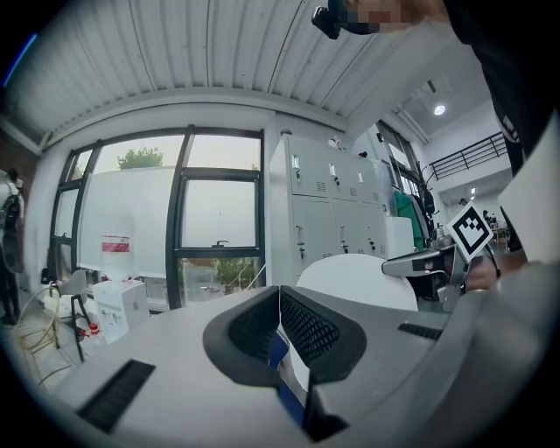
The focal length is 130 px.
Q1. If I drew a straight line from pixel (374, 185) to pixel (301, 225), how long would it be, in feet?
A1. 2.9 feet

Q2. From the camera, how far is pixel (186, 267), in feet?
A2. 4.0 feet

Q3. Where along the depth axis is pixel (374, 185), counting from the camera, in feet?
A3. 3.5 feet

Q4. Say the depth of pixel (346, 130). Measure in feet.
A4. 6.0 feet

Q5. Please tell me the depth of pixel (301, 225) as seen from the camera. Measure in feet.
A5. 2.5 feet

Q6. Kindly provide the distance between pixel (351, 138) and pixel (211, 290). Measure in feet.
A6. 10.0 feet

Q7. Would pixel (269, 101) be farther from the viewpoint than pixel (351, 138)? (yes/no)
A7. no

